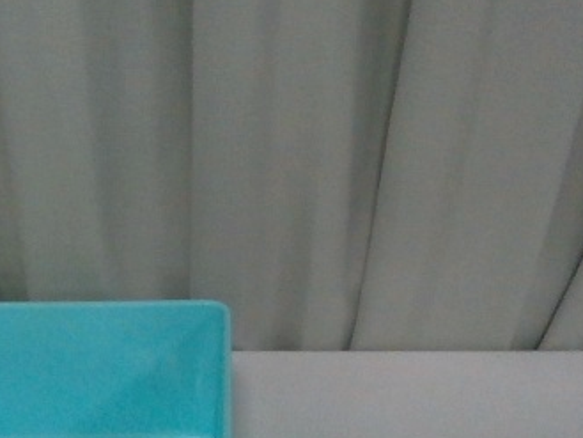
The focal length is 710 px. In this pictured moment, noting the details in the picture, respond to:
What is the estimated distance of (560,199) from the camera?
52.7 cm

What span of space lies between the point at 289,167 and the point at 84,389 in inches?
7.81

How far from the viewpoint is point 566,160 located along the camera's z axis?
49.8cm

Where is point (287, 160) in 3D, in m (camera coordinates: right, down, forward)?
(-0.003, -0.038, 0.478)

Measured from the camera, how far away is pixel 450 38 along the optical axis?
1.461ft

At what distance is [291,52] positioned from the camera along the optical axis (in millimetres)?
443

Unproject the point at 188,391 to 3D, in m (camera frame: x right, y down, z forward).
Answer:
(-0.066, 0.111, 0.445)

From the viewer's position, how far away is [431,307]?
55.7cm

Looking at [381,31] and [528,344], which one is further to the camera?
[528,344]

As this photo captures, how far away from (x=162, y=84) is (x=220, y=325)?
0.156 metres

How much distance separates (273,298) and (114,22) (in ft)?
0.747

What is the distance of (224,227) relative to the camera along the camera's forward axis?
497 millimetres

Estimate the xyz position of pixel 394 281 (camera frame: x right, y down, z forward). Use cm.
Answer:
(7.7, 4.8, 53.8)

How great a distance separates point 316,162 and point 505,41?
13.5 cm

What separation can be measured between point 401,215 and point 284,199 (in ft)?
0.275

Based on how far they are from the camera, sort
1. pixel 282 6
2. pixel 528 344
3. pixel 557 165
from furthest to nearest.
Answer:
pixel 528 344, pixel 557 165, pixel 282 6

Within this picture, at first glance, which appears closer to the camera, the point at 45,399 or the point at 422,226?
the point at 45,399

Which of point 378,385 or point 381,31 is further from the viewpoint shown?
point 378,385

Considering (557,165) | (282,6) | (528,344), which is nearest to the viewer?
(282,6)

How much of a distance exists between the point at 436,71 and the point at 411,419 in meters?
0.237

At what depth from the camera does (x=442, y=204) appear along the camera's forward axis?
1.657ft

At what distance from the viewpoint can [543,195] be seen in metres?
0.511

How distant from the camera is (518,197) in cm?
50.9
